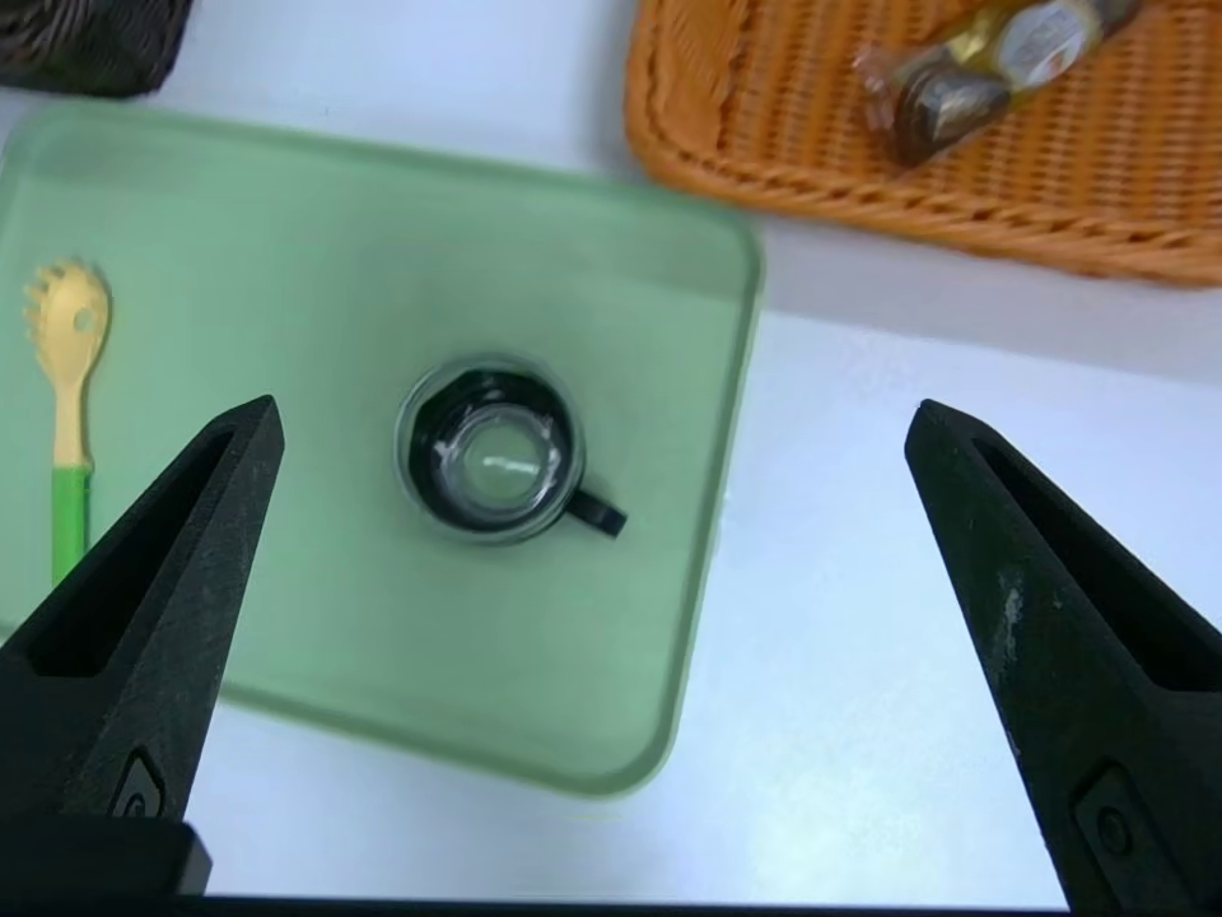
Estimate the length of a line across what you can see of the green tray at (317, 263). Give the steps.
Actual span ≈ 27.0 cm
Edges: (257, 707), (406, 151)
Apparent span = sqrt((406 - 257)^2 + (707 - 151)^2) = 576 px
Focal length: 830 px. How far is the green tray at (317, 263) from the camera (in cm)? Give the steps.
Distance = focal length * actual span / apparent span = 830 * 27.0 / 576 = 38.9 cm
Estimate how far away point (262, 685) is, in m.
0.369
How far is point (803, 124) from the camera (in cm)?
37.9
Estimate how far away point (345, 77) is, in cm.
41.8
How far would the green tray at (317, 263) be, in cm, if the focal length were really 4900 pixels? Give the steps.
Distance = focal length * actual span / apparent span = 4900 * 27.0 / 576 = 229.7 cm
